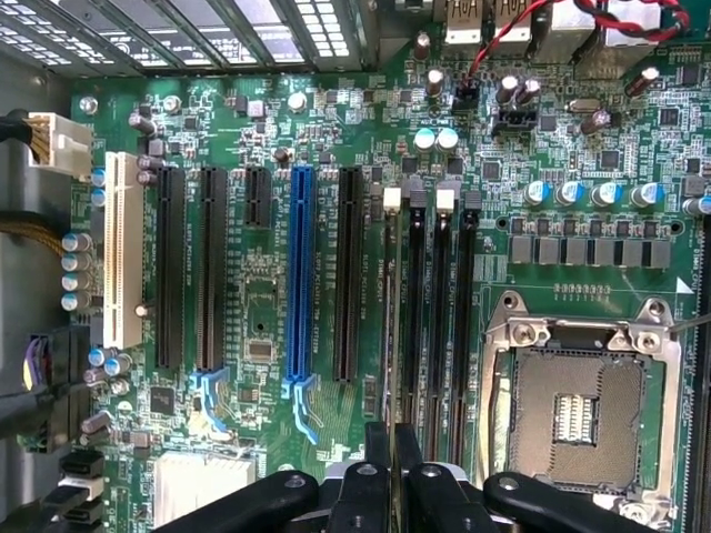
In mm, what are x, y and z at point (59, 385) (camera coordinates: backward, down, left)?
(-188, 50, 128)

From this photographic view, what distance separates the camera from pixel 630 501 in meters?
0.176

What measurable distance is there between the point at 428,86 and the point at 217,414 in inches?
6.74

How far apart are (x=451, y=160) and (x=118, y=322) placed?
16.0 centimetres

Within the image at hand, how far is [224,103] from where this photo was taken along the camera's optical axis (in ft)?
0.640

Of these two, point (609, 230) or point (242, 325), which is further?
point (242, 325)

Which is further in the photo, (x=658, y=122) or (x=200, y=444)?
(x=200, y=444)

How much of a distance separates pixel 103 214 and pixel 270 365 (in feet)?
0.336

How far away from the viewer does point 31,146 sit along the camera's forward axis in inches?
6.69

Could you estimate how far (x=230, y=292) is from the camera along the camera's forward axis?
198mm

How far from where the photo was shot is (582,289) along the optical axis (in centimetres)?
17.7

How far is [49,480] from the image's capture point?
0.676 feet

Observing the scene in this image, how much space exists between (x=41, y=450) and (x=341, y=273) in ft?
0.489

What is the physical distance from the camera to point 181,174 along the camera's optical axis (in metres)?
0.195

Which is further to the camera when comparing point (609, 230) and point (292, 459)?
point (292, 459)

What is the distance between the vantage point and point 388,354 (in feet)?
0.614

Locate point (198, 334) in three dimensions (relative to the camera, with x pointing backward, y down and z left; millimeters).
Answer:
(-192, 28, 69)

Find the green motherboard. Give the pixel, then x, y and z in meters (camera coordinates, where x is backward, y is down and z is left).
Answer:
[268,301], at (-0.196, 0.013, 0.039)

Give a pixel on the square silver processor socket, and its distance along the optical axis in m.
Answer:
(578, 401), 0.178 m
